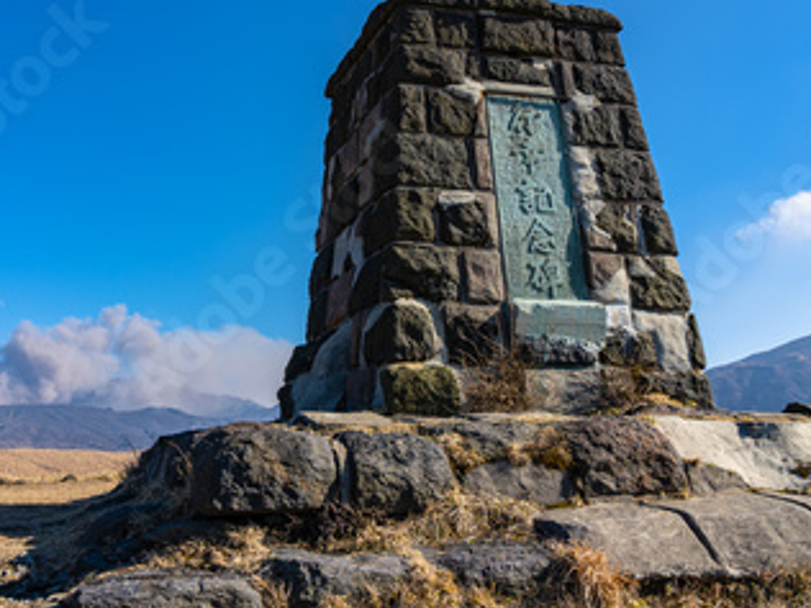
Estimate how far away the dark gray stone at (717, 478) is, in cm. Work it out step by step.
Opposite edges: (689, 487), (743, 480)
Actual span ≈ 28.4 cm
Span in pixels = √((743 − 689)² + (487 − 480)²) = 54 px
Focal length ≈ 720 px
Distance = focal length × actual span / span in pixels = 720 × 28.4 / 54 = 378.7 cm
